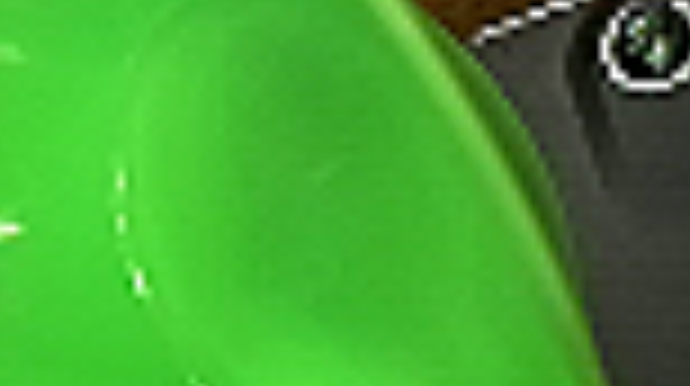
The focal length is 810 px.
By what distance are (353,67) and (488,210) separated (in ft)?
0.174

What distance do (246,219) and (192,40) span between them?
38 mm

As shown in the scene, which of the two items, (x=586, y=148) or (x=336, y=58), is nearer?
(x=336, y=58)

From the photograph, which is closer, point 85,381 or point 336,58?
point 336,58

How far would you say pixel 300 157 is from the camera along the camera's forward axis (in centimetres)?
16.5

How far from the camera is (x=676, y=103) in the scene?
429mm

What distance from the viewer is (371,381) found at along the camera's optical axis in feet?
0.550

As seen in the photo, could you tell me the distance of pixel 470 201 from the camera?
142 millimetres

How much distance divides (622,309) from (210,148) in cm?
29.8

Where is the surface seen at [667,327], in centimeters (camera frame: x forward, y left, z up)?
(39.5, -16.5, -6.8)

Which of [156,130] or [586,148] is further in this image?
[586,148]

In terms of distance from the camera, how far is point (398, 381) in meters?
0.164

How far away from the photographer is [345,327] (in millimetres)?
169

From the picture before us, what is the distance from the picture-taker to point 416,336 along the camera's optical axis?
15.9 centimetres

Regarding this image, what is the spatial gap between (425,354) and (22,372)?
9.4cm

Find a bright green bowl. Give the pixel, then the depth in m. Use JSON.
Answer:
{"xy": [138, 282], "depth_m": 0.195}

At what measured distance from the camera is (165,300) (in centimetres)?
19.3

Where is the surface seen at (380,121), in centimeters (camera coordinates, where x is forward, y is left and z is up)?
(15.2, -0.7, 1.3)
